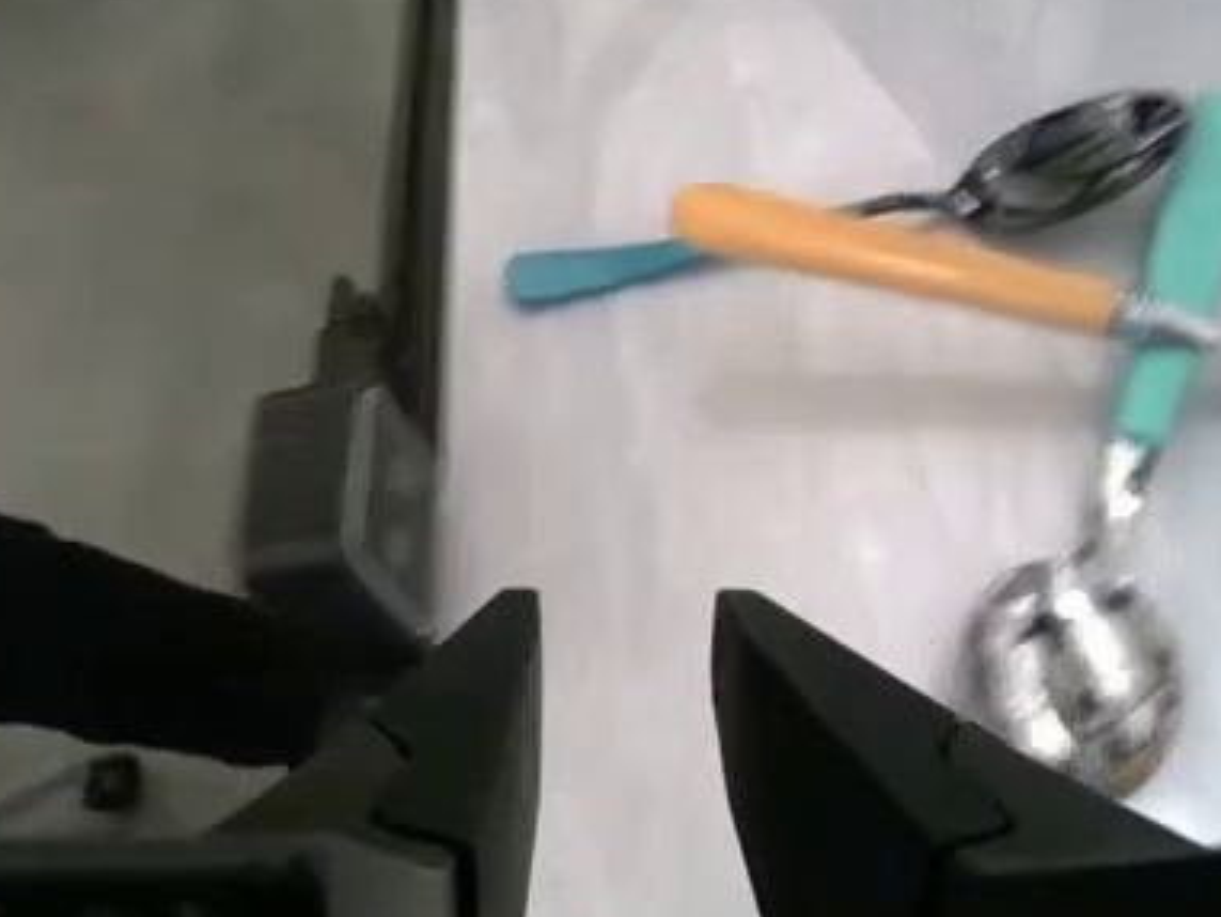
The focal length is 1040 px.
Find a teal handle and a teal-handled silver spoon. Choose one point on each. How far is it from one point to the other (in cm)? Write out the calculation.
Teal handle: pixel (565, 274), depth ≈ 29.2 cm
Teal-handled silver spoon: pixel (1091, 149), depth ≈ 25.3 cm
Difference in the image plane ≈ 13.0 cm
Depth difference = 29.2 - 25.3 = 3.9 cm
Straight-line distance = sqrt(difference in the image plane^2 + depth difference^2) = sqrt(13.0^2 + 3.9^2) = 13.6 cm
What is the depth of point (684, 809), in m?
0.21
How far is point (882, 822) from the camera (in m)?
0.07
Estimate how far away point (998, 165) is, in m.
0.26
